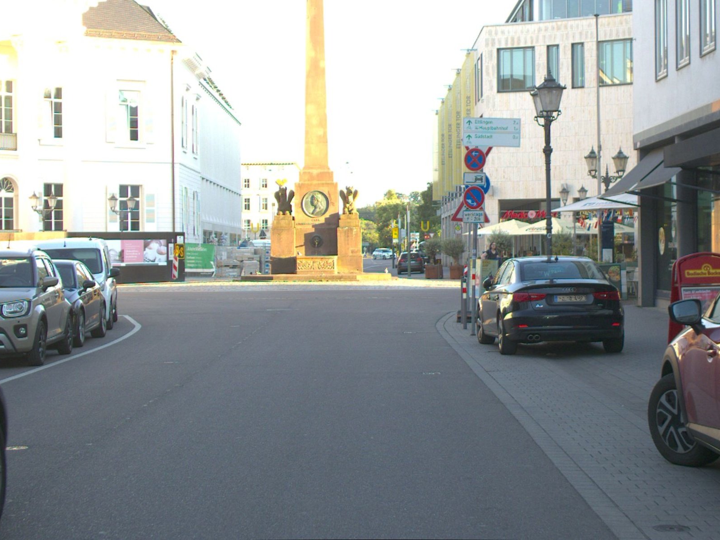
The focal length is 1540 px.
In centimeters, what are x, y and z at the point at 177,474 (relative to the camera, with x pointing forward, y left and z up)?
(1040, 123, -137)

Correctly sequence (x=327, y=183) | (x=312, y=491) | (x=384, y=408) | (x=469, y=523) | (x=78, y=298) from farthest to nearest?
(x=327, y=183)
(x=78, y=298)
(x=384, y=408)
(x=312, y=491)
(x=469, y=523)

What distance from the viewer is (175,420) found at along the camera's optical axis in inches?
530

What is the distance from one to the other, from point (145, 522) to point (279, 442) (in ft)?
11.9

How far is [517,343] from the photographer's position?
21.9 metres

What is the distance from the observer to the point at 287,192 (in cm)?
6178

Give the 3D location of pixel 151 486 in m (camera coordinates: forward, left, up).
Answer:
(9.79, 1.32, -1.36)

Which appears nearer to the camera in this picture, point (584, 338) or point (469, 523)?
point (469, 523)

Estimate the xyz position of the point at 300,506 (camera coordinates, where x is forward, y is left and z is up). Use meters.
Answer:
(9.08, 0.35, -1.38)

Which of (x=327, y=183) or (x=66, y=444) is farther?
(x=327, y=183)

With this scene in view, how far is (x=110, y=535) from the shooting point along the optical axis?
323 inches

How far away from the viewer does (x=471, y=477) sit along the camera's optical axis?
10.3 m

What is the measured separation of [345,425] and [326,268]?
1858 inches

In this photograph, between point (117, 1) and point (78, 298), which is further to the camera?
point (117, 1)

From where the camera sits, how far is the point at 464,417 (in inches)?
543

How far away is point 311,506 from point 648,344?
51.0 ft

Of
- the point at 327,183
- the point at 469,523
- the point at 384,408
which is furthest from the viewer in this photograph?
the point at 327,183

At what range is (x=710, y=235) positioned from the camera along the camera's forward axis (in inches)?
1302

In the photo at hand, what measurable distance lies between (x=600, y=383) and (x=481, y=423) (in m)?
4.72

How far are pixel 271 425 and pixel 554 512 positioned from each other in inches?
179

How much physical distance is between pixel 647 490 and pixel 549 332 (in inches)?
449

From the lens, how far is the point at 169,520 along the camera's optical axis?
8.66 meters

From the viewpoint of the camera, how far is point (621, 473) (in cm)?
1053
